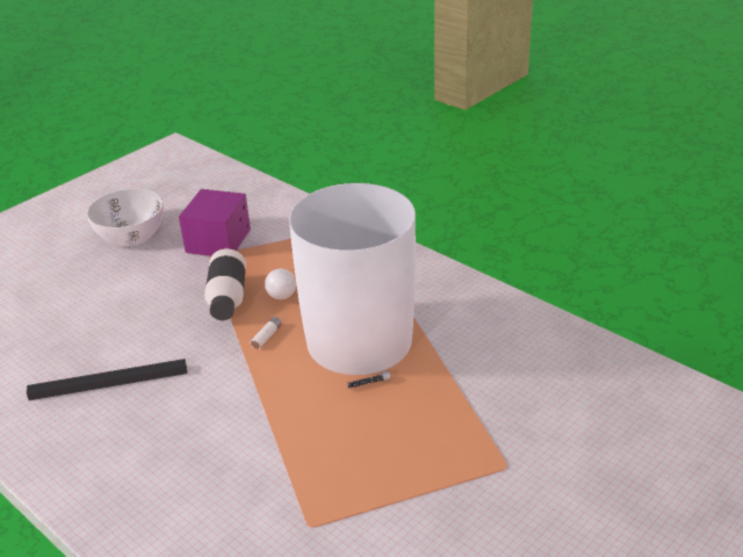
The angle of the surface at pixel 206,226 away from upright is 0°.
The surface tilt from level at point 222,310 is 90°.
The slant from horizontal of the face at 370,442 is 0°.
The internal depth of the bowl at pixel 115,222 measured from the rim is 41 millimeters.
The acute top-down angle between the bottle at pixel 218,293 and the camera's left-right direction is 87°.
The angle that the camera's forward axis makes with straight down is 54°.
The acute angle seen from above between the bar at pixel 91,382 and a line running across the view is 12°.
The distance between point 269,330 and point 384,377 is 165 millimeters.
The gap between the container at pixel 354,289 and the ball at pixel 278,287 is 52 millimeters.
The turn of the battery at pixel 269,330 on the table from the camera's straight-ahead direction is 29°.
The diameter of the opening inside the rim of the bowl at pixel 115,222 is 103 millimeters.
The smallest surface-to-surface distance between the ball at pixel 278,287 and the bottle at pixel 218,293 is 27 millimeters.
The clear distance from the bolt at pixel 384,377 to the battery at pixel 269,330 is 126 millimeters.
